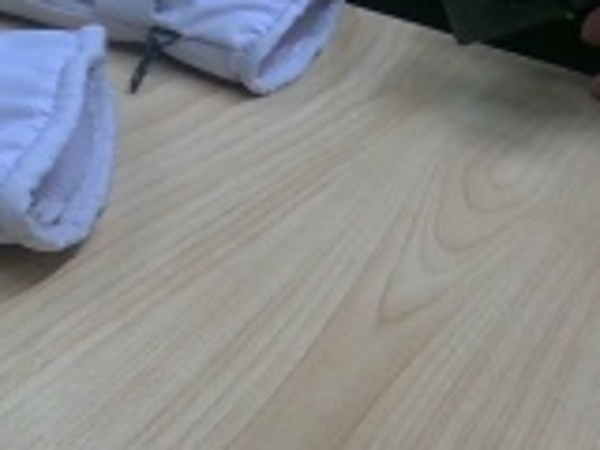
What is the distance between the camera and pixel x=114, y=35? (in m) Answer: It's about 0.339 meters away.
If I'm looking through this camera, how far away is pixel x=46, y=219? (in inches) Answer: Roughly 7.8 inches.
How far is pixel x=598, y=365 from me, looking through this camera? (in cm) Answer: 21.7 centimeters or so.
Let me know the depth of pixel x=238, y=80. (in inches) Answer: Around 12.8 inches.
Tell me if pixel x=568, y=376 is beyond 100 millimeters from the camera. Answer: Yes
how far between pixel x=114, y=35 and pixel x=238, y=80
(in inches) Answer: My estimate is 2.3 inches.
